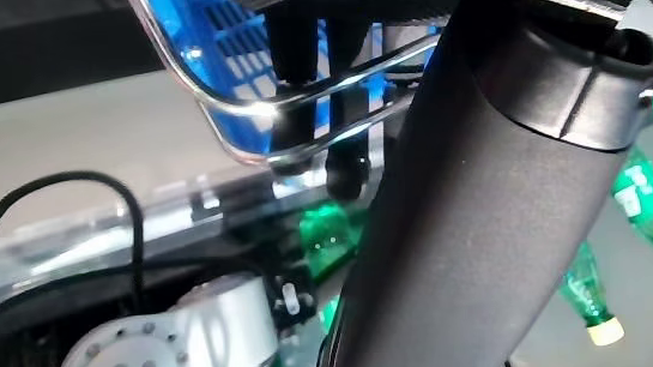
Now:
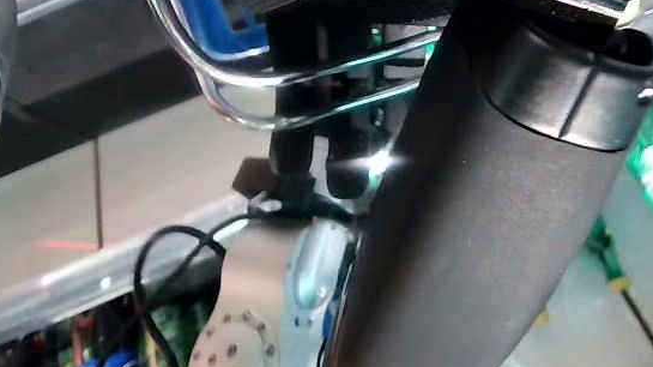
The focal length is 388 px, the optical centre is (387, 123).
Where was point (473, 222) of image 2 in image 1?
moved
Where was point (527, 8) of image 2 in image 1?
on the gripper
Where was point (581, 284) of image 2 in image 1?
hidden
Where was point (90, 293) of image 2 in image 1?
out of view
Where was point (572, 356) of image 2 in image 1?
out of view
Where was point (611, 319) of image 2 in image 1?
out of view
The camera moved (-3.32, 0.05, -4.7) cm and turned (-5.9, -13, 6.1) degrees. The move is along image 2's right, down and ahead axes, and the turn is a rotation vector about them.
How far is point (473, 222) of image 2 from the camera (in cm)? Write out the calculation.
In image 1: it moved, so can't triangulate
Depth by eye: about 7.5 cm
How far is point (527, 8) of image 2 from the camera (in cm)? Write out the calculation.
In image 1: it moves with the camera, so can't triangulate
Depth by eye: about 6.5 cm
